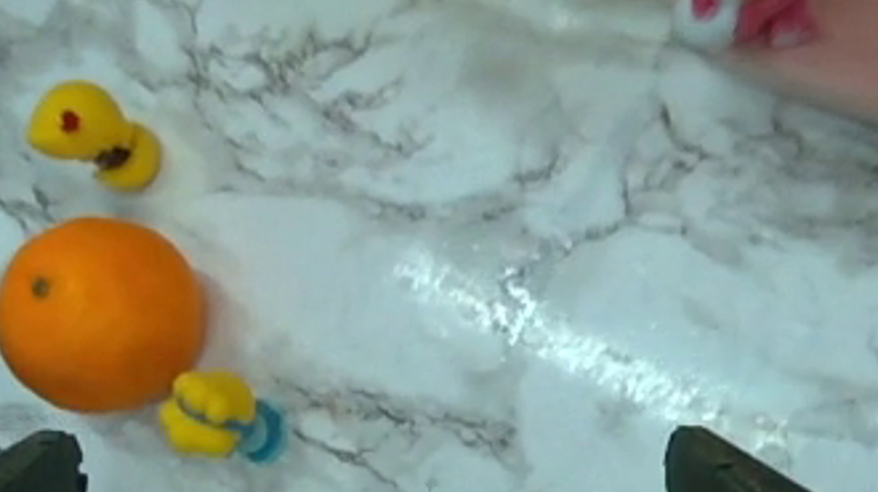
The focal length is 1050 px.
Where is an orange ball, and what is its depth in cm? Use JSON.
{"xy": [99, 299], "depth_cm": 36.8}
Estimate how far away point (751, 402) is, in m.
0.336
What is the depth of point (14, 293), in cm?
37.5
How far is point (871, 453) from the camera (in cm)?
31.8
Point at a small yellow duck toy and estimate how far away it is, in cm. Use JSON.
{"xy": [81, 126], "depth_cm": 41.5}
